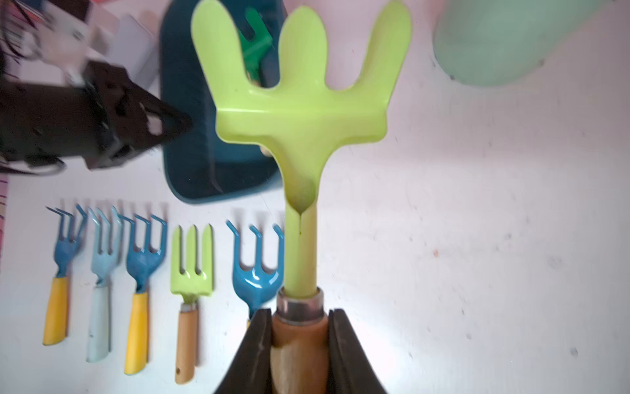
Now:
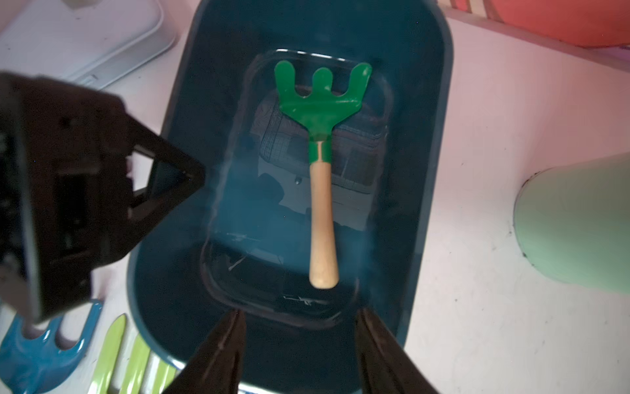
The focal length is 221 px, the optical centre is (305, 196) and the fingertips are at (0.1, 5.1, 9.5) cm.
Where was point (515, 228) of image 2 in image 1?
[437, 58]
